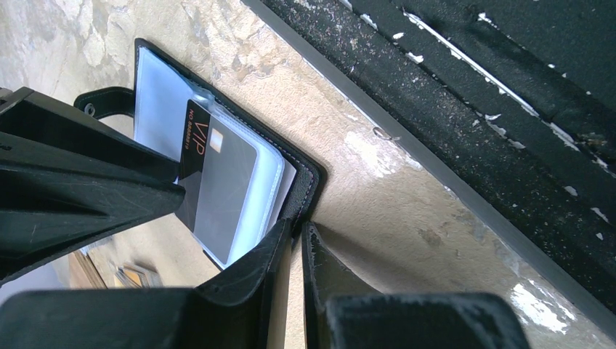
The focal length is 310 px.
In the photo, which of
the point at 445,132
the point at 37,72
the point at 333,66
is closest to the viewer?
the point at 445,132

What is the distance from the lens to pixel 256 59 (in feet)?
0.48

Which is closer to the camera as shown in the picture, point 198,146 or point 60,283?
point 198,146

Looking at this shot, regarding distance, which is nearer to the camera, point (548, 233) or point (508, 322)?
point (508, 322)

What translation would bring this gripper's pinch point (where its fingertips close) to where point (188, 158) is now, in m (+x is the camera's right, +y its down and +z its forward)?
(-0.065, -0.035, 0.033)

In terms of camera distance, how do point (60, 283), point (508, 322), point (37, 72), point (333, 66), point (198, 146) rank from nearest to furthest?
point (508, 322)
point (333, 66)
point (198, 146)
point (37, 72)
point (60, 283)

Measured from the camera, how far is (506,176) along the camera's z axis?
9.9cm

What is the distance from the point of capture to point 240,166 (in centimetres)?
15.5

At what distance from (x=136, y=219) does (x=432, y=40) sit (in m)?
0.16

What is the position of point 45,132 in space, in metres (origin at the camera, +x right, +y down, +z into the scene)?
(-0.134, -0.022, 0.155)

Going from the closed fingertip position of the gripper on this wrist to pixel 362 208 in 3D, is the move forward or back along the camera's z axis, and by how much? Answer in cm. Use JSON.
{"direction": "back", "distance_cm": 1.8}

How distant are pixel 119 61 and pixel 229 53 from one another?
129 millimetres

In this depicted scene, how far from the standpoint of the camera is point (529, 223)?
99 mm

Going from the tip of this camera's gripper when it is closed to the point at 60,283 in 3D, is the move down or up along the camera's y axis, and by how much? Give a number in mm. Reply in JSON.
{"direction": "down", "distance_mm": 192}

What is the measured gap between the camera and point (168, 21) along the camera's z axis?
181 mm

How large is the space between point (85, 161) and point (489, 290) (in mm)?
173

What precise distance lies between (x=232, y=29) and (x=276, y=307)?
12.9 cm

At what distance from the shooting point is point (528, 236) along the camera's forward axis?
0.10 m

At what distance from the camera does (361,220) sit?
0.433ft

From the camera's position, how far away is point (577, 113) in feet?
0.26

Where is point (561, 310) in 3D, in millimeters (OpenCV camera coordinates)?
(76, 41, 95)

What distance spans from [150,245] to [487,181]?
0.28 metres

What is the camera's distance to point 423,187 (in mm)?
112

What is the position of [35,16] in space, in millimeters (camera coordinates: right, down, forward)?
(-282, -164, 315)

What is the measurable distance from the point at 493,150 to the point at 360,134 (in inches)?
1.81

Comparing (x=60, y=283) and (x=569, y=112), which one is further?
(x=60, y=283)

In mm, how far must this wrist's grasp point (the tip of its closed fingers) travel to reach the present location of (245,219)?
32
